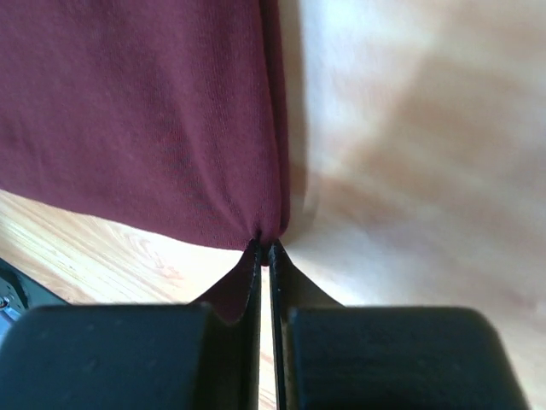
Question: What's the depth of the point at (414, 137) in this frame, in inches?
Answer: 3.9 inches

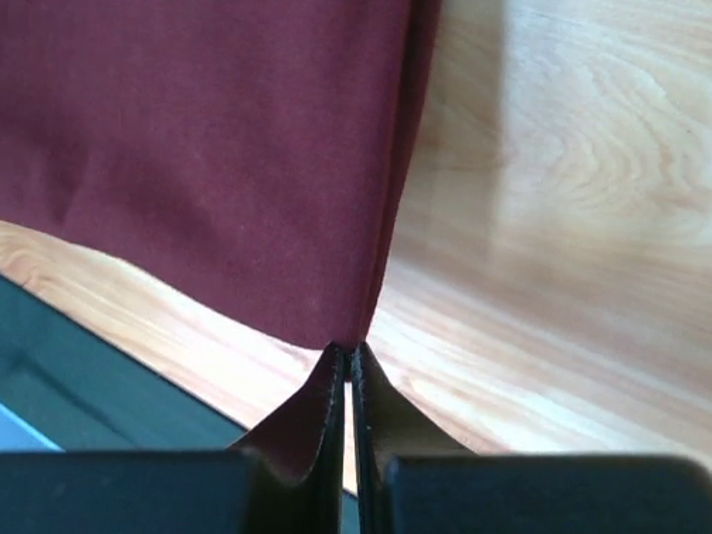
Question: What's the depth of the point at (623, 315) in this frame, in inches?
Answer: 6.0 inches

